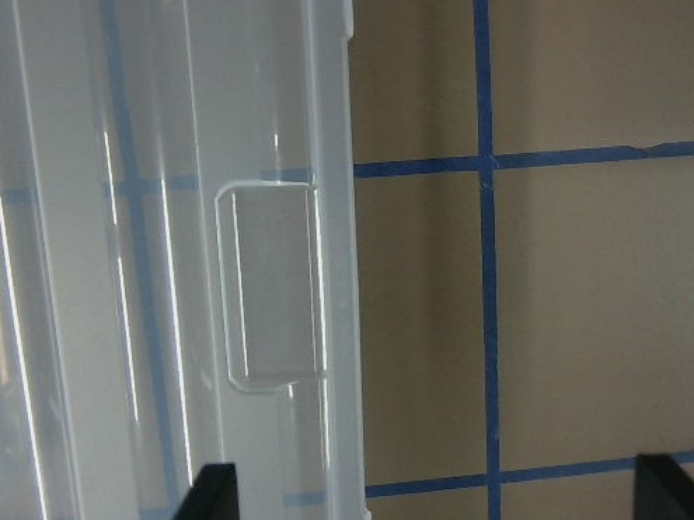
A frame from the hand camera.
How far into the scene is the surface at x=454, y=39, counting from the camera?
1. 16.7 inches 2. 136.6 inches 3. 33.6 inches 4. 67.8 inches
1
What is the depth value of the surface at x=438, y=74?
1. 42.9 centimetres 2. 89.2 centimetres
1
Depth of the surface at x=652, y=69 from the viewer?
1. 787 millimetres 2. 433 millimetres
2
